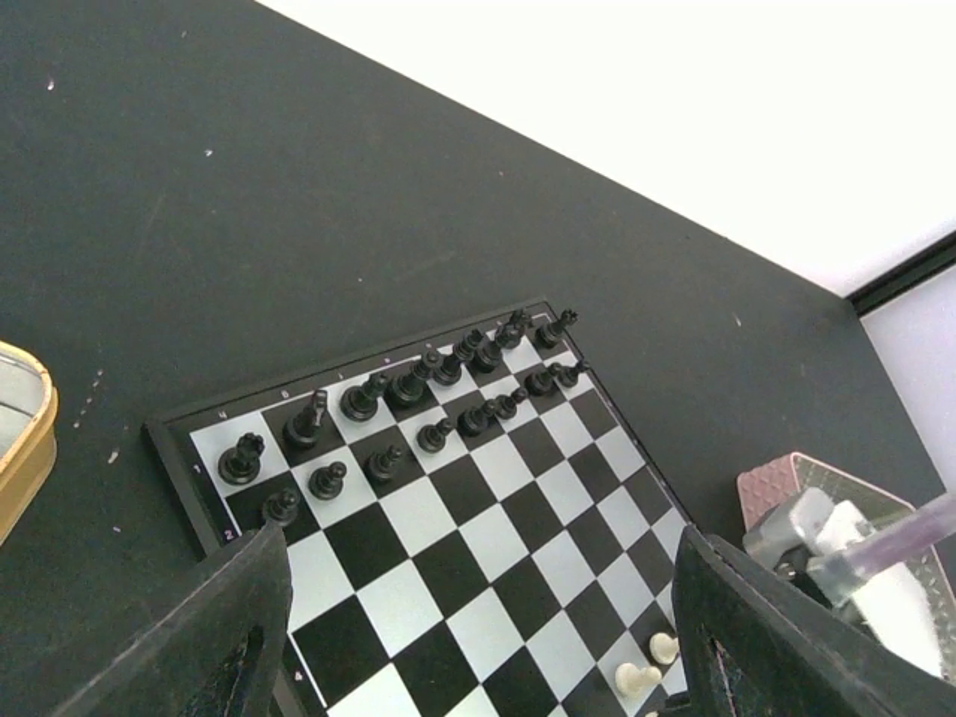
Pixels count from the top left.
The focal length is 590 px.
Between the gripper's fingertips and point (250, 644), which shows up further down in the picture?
point (250, 644)
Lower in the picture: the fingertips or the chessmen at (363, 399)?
the fingertips
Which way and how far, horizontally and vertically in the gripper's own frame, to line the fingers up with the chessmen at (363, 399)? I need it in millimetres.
left by 62 millimetres; down by 74 millimetres
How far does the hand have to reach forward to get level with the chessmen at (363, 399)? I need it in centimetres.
about 18.6 centimetres
